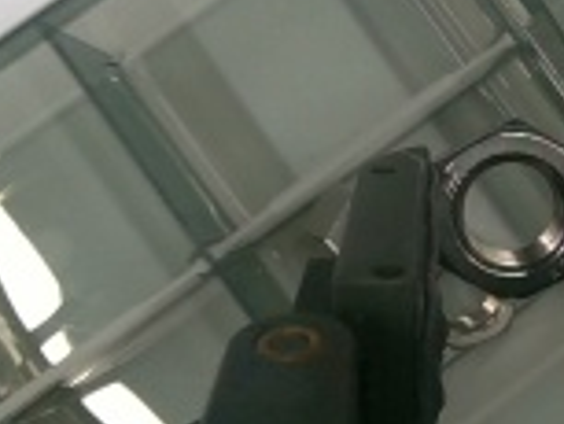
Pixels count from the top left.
Q: Check if the point at <16, 53> is closer to camera than the point at <31, 219>. Write 1 for yes and 0 for no.
A: 1
Q: Give the 3D distance separating the point at <31, 219> and the point at <86, 385>. Use centimeters.
A: 3.6 cm
Q: Can you measure the point at <245, 212> to the point at <16, 53>? Use centimeters.
A: 5.5 cm
Q: Distance of the point at <495, 94> relative to the point at <278, 274>? Use centimeters.
A: 5.9 cm
Q: Tell me the distance from the viewpoint to the point at <495, 94>. Use centimeters.
A: 16.4 cm
